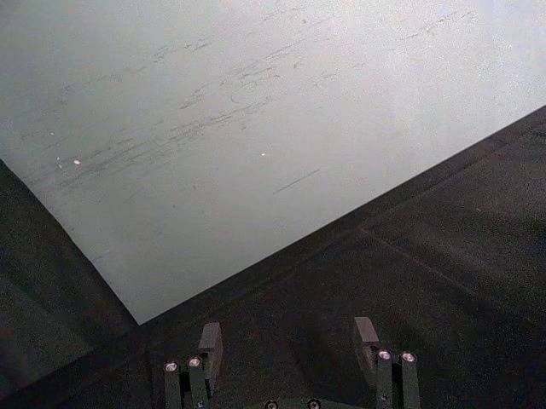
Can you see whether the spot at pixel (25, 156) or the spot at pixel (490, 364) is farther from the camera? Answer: It would be the spot at pixel (25, 156).
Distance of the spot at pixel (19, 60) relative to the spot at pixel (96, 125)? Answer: Just about 144 mm.
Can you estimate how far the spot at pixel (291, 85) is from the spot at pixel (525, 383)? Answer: Approximately 606 mm.
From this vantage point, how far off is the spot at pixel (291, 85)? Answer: Its depth is about 691 mm.
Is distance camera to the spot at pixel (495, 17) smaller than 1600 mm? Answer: yes
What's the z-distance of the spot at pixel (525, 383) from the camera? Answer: It's about 215 mm away.
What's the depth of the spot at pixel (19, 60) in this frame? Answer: It's roughly 532 mm from the lens.
